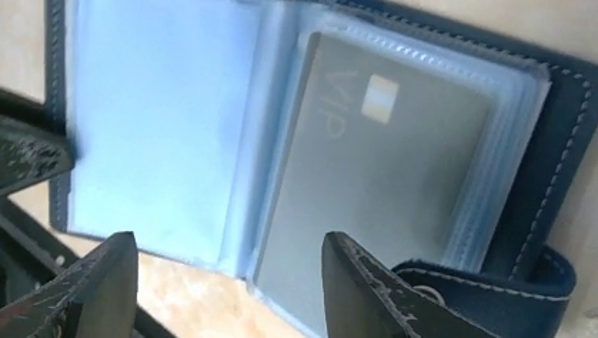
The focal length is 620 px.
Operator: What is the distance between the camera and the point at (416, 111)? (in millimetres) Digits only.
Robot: 155
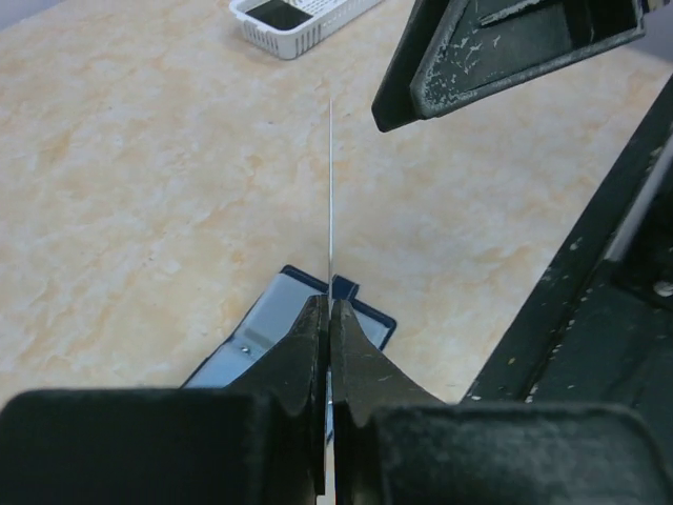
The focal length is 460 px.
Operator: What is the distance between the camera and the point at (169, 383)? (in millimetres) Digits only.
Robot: 323
